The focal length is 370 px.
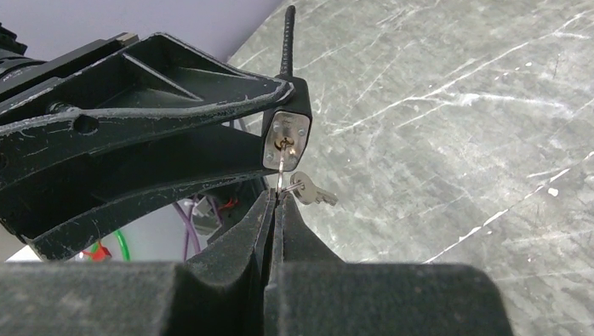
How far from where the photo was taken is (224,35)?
69.1cm

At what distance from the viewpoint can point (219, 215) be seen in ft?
1.81

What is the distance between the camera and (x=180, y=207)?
0.62 metres

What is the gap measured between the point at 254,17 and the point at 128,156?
1.908 ft

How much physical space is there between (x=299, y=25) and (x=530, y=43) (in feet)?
1.12

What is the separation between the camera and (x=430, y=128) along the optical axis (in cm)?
39.9

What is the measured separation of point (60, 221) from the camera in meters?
0.16

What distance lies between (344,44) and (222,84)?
39.3cm

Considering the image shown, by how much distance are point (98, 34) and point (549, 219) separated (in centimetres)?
67.9

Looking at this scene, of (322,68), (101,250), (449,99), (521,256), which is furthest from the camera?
(101,250)

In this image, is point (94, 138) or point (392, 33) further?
point (392, 33)

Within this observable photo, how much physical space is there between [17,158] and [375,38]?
1.449 ft

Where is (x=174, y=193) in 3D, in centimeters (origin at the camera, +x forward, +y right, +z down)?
(17.3, -5.8, 1.2)

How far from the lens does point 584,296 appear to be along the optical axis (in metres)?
0.28

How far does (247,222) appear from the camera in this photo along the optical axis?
0.11 m

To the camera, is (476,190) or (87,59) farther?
(476,190)

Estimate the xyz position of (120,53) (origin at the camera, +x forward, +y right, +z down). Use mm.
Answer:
(164, -80, -52)

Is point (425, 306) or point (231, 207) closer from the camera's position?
point (425, 306)

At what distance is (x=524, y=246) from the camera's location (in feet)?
1.03

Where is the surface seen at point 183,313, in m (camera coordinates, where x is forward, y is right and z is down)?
(0.036, -0.011, 0.014)

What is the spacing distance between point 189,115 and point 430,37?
37.5cm

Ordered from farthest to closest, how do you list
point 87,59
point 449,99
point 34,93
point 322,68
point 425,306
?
point 322,68, point 449,99, point 87,59, point 34,93, point 425,306

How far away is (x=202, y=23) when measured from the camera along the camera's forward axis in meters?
0.66
